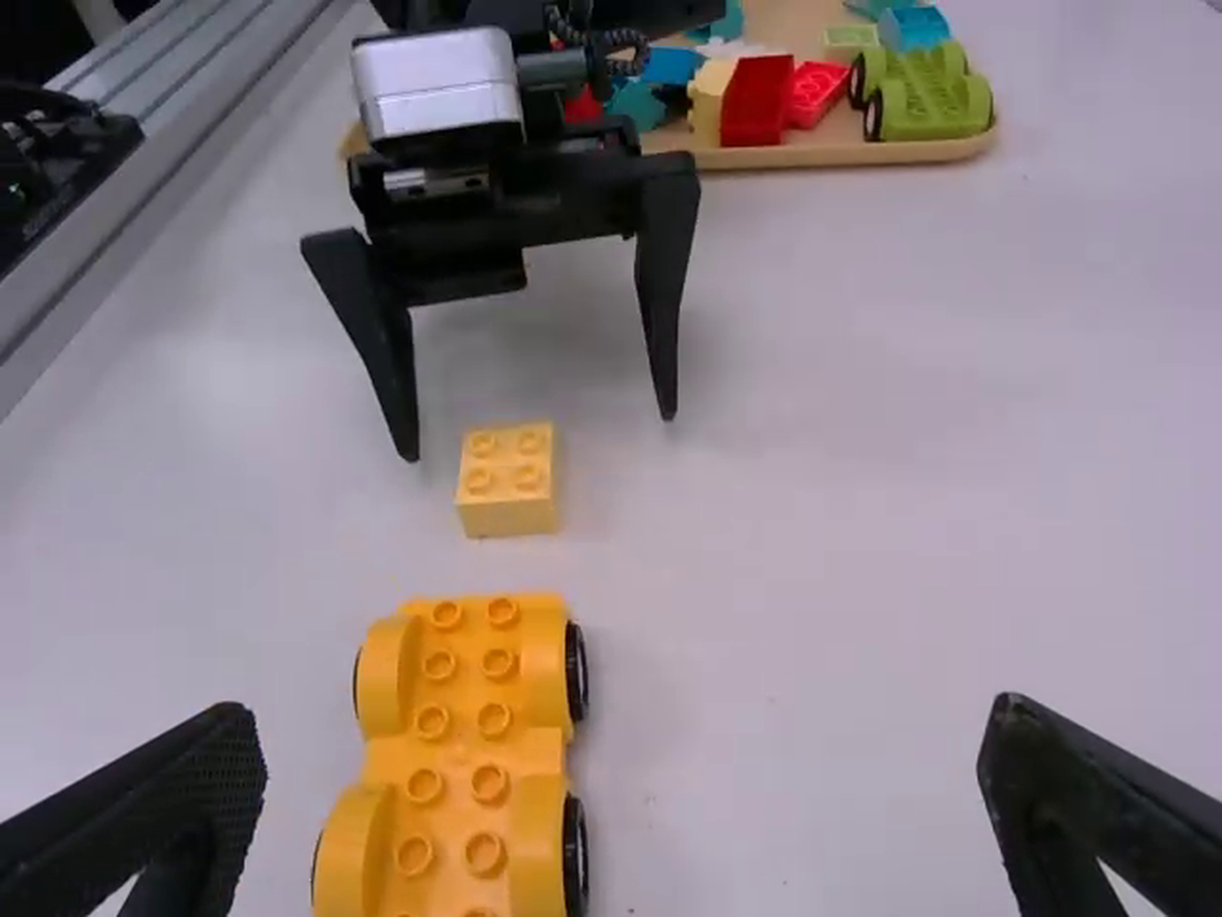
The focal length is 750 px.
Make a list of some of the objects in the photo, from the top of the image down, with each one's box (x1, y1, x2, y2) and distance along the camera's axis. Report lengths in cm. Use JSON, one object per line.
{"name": "wooden tray", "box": [643, 0, 999, 170], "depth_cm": 53.4}
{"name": "green toy brick", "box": [823, 23, 880, 63], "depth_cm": 45.5}
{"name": "green toy car base", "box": [848, 42, 993, 141], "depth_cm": 40.7}
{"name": "red toy brick", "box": [720, 55, 794, 147], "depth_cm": 40.2}
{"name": "yellow toy brick", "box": [687, 57, 737, 145], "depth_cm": 40.5}
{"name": "red toy brick", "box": [787, 61, 850, 130], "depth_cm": 44.3}
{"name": "yellow toy brick", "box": [454, 422, 558, 539], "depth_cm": 25.3}
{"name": "yellow toy brick", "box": [313, 594, 588, 917], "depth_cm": 19.7}

